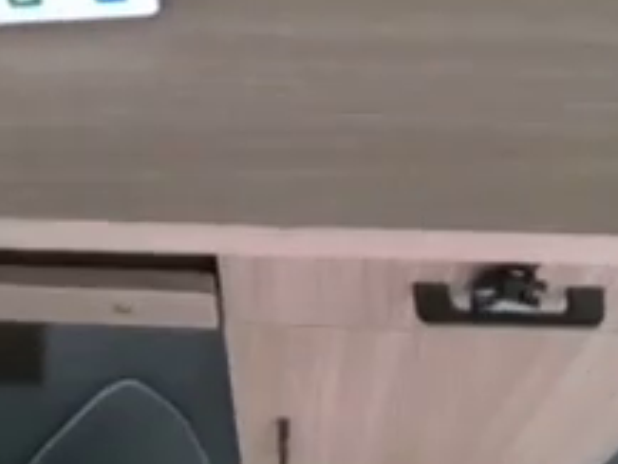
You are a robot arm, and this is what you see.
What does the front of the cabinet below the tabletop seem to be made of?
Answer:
It seems to be made of light wood or a wood-look laminate.
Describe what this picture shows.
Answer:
A slightly blurry view looks down on a grey-brown desk with a pale front edge, light wood-grain cabinet fronts with dark handles below, an open space at the left, and the corner of a white-edged object at the top left.
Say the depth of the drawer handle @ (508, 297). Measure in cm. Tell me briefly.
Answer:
Estimated at 51.5 cm.
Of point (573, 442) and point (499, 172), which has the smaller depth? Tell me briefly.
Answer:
I'd say point (499, 172).
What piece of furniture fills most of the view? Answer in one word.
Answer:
Desk
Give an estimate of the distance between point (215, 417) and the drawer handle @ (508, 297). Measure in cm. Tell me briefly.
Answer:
Somewhere around 72.0 cm.
